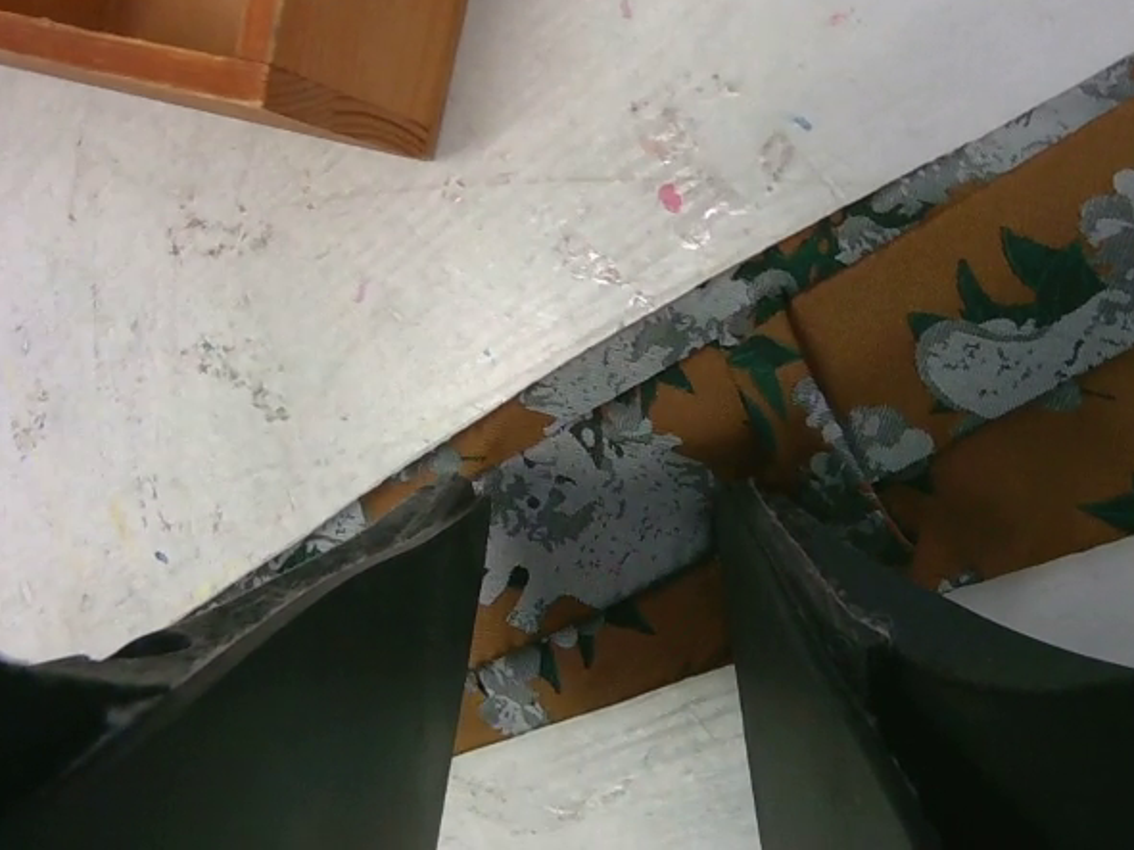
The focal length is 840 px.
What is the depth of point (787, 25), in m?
0.144
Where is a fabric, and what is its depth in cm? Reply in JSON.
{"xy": [1086, 340], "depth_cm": 13.0}
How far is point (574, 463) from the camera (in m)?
0.163
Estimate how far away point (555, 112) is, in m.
0.159
